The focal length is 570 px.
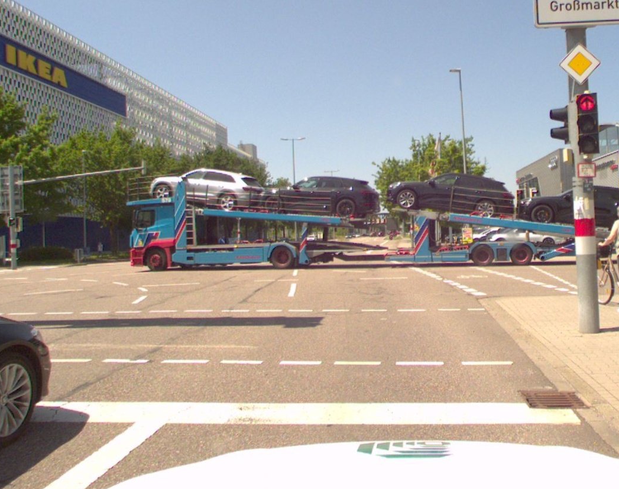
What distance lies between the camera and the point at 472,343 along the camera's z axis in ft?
23.2

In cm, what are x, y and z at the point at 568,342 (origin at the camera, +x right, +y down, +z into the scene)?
(332, 124, 694)

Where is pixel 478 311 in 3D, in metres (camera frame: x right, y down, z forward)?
(2.97, 1.16, 9.70)

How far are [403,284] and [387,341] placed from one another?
23.3 ft

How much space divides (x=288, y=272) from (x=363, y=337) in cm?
1230

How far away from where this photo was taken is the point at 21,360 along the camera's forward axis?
4.61 m

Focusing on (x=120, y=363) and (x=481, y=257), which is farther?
(x=481, y=257)

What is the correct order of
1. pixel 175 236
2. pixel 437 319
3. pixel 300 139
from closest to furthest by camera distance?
pixel 437 319 < pixel 175 236 < pixel 300 139

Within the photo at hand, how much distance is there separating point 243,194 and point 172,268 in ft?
13.8

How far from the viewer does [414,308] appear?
34.1 feet

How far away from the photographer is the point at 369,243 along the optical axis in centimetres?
2347

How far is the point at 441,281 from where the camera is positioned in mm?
15060

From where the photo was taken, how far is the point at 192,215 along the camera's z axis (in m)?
23.7

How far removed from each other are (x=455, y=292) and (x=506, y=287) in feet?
5.06

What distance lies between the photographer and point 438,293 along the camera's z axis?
40.8 feet

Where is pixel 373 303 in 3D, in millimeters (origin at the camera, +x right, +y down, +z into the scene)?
(1308, 1142, 11300)

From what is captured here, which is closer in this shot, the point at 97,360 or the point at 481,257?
the point at 97,360

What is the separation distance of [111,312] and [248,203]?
12.1m

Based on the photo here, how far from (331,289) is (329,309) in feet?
11.4

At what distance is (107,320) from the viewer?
10583mm

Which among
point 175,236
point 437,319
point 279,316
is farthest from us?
point 175,236

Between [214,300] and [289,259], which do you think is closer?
[214,300]

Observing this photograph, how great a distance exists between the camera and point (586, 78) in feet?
24.1
